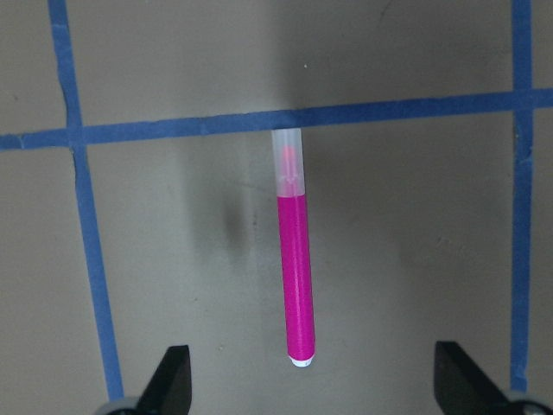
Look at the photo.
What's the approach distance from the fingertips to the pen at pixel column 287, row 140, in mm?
approx. 62 mm
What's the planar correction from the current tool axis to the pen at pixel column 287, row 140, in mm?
left: 8 mm; up: 87 mm
